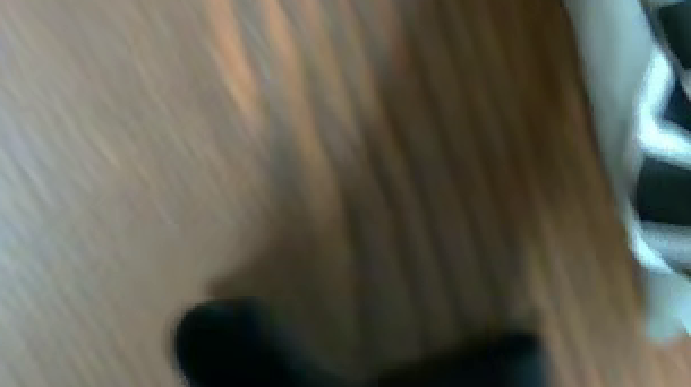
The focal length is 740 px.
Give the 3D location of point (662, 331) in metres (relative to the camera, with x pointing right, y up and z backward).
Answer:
(0.105, -0.046, -0.234)

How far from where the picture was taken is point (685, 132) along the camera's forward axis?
0.186 m

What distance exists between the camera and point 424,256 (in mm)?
208

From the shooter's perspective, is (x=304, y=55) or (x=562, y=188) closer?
(x=304, y=55)

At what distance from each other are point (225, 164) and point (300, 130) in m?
0.021

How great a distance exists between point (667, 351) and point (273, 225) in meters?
0.145

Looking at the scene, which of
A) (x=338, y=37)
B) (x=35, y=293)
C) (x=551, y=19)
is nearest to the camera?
(x=35, y=293)

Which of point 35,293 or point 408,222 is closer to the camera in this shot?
point 35,293

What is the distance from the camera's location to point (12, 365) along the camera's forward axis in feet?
0.574

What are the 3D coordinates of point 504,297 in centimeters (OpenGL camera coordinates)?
(4.8, -3.1, -21.8)

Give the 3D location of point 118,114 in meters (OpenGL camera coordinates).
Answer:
(-0.053, 0.019, -0.179)

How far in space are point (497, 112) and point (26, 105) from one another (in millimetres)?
123

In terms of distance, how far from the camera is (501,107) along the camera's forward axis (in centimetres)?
21.4

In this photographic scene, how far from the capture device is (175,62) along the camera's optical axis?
183 mm

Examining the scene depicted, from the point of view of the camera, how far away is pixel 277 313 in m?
0.195

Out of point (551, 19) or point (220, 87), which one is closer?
point (220, 87)

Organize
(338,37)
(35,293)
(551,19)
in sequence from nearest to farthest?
(35,293) → (338,37) → (551,19)

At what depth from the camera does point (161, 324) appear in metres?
0.186

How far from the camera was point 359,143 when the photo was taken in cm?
20.0

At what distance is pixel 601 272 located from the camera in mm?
231

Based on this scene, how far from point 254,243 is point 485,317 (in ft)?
0.242

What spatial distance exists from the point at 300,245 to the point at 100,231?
0.049 meters
